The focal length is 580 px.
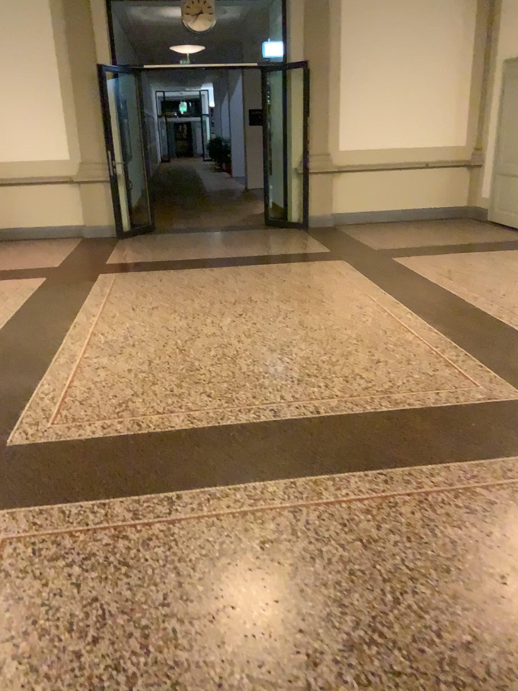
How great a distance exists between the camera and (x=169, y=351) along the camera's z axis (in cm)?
392

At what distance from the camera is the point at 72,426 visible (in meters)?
2.95

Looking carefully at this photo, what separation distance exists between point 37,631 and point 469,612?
4.32 feet

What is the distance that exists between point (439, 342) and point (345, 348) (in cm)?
65

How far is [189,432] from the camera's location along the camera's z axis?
2.89m

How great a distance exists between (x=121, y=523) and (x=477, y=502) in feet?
4.57

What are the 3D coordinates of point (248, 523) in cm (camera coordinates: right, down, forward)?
(-4, 70, 218)

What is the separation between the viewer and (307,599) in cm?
183

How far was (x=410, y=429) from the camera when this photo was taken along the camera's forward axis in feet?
9.30

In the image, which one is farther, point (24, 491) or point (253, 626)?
point (24, 491)

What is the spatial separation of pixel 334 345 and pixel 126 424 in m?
1.59

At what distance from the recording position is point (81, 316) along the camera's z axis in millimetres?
4691

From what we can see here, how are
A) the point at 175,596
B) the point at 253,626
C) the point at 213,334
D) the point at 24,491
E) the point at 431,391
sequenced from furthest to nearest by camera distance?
the point at 213,334 → the point at 431,391 → the point at 24,491 → the point at 175,596 → the point at 253,626

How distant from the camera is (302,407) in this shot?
3.09 metres

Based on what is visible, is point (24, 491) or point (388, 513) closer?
point (388, 513)

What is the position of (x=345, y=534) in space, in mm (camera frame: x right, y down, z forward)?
(322, 722, 2115)

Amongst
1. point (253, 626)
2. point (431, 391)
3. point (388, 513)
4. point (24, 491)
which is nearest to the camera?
point (253, 626)

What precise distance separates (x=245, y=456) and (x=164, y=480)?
15.5 inches

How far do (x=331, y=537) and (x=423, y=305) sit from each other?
301 cm

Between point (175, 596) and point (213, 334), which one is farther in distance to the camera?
point (213, 334)

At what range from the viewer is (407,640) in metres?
1.68

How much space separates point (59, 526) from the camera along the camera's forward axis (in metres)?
2.20

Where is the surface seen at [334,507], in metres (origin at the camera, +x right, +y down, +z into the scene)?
(0.30, 0.67, 2.26)
